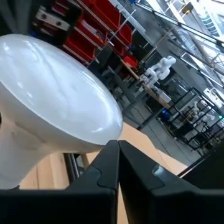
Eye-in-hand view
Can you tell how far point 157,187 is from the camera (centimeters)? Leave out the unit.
6.0

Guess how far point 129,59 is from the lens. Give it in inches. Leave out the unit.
153.8

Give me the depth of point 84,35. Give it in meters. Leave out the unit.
3.052

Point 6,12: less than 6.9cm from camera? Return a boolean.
false

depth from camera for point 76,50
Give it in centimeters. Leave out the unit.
311.7

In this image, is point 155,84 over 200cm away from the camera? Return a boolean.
true

